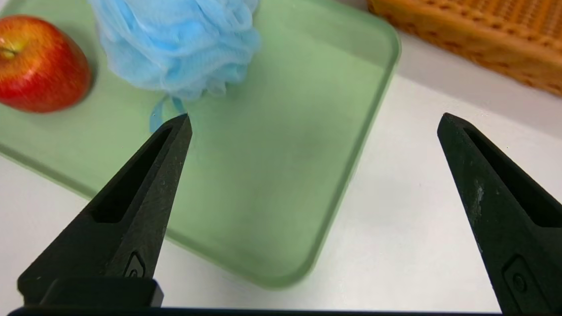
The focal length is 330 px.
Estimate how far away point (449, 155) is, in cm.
11.1
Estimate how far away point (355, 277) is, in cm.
27.0
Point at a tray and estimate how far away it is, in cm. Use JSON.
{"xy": [272, 166], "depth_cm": 29.2}
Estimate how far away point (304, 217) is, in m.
0.280
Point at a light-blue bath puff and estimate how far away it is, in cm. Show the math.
Position in the image: (175, 26)
Edge pixels: (98, 34), (258, 34)
Size in pixels = 258 - 98 = 160 px
Physical size ~ 12.0 cm
Distance from the camera = focal length * physical size / size in pixels = 330 * 12.0 / 160 = 24.8 cm
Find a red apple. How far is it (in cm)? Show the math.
Position in the image: (28, 64)
Edge pixels: (10, 106), (51, 24)
Size in pixels = sqrt((51 - 10)**2 + (106 - 24)**2) = 92 px
Physical size ~ 7.4 cm
Distance from the camera = focal length * physical size / size in pixels = 330 * 7.4 / 92 = 26.5 cm
